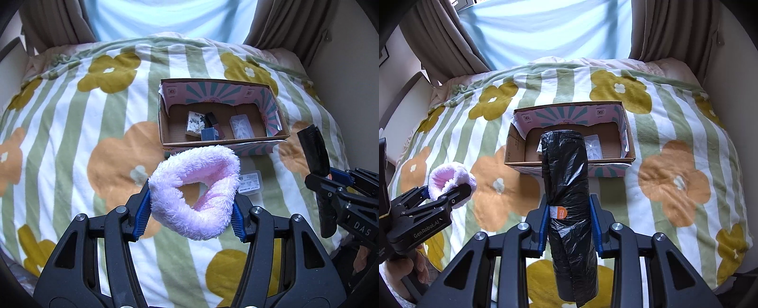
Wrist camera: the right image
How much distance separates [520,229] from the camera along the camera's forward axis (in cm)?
7.4

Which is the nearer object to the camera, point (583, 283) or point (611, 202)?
point (583, 283)

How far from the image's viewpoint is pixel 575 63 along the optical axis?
22.82 inches

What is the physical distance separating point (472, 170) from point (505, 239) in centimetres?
48.2

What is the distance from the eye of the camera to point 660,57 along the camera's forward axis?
57.4cm

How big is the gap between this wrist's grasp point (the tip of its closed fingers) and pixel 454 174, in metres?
0.146

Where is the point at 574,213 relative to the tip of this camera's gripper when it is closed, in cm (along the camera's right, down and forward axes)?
(0.3, 0.1, -2.9)

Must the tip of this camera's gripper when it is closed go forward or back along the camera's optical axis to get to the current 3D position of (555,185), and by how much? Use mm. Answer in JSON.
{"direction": "back", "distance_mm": 25}

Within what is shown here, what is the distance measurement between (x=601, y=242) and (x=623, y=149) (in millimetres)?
338

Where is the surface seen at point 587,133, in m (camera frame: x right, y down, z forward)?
(0.058, -0.086, 0.437)

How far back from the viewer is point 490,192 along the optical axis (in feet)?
1.329

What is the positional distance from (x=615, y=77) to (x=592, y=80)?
0.104m

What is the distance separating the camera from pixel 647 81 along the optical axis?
20.23 inches

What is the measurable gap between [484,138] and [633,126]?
1.724 feet

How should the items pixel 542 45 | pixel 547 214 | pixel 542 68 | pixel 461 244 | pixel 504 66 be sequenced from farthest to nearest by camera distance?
pixel 504 66
pixel 542 45
pixel 542 68
pixel 461 244
pixel 547 214

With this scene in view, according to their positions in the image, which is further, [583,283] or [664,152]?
[664,152]

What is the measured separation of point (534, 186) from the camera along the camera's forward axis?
1.314 feet

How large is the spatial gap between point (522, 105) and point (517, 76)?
22.3cm

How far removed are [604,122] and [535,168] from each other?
255 mm

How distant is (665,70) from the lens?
21.35 inches

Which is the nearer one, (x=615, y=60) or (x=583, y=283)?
(x=583, y=283)

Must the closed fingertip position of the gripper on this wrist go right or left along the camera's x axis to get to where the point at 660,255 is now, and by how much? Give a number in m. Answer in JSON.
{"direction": "right", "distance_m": 0.044}

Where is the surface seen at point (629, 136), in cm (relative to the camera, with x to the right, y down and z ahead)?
(14.4, -6.0, 31.7)

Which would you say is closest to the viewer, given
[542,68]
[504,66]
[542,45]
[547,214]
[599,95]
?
[547,214]

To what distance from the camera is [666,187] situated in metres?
0.349

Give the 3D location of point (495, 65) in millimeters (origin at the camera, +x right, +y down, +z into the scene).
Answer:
(-566, -743, 833)

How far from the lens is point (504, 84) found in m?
0.599
